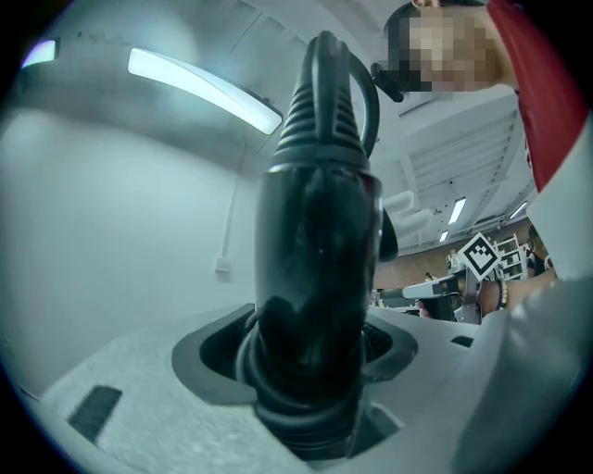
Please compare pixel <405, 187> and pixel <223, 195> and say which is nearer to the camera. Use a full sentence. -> From the camera's viewpoint, the closer of pixel <405, 187> and pixel <223, 195> is pixel <223, 195>.
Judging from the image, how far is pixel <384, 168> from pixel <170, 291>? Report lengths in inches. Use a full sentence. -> The Euclidean distance from pixel <384, 168> to pixel <170, 291> measures 106.3 in.
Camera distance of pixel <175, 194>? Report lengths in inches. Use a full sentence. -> From the lens, pixel <175, 194> is about 31.7 in away.
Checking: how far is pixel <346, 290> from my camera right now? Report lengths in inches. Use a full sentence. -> The z-distance from the camera to pixel <346, 290> is 2.5 in.
